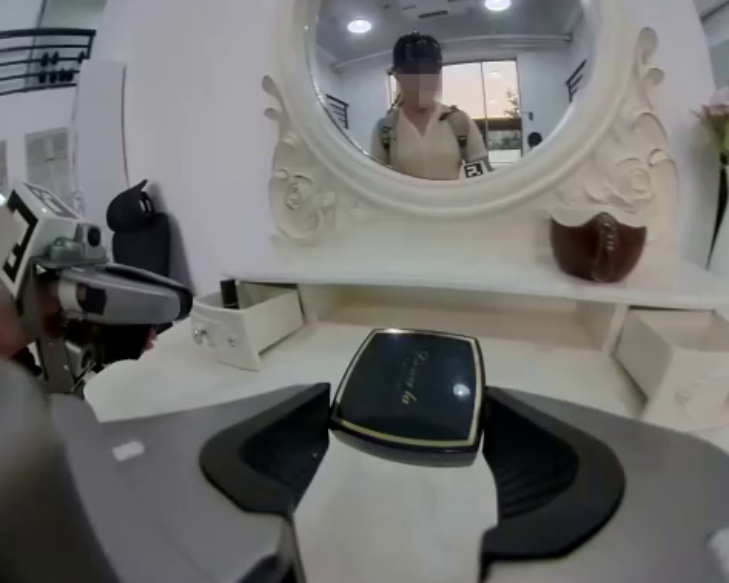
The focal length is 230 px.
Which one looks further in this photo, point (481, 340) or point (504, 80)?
point (504, 80)

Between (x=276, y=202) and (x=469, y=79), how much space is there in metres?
4.547

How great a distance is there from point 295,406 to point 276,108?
461 mm

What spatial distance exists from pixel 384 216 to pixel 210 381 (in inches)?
12.89

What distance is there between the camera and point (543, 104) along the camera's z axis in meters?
2.662

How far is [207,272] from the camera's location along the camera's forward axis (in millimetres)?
740

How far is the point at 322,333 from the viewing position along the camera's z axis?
0.335 meters

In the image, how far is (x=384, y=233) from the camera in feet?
1.165

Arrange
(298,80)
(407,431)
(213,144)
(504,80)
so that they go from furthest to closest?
(504,80), (213,144), (298,80), (407,431)

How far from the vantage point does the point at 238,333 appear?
0.267m

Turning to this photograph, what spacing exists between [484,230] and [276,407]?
0.312 meters

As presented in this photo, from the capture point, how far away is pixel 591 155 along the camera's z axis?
171 millimetres

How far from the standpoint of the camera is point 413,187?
0.957 ft

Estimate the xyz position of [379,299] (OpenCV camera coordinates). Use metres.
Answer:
(0.026, 0.015, 0.402)

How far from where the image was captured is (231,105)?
0.427m

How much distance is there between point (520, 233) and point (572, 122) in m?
0.164

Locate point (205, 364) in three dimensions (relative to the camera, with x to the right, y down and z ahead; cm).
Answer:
(-22.2, 10.2, 29.8)

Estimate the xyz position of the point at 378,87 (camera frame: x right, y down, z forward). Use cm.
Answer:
(10.1, -337.7, 308.2)

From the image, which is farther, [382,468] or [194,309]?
[194,309]

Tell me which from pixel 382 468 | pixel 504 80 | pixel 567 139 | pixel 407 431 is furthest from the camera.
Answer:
pixel 504 80

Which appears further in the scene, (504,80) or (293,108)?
(504,80)

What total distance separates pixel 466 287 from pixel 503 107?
469.1 cm

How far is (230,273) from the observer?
0.361 meters
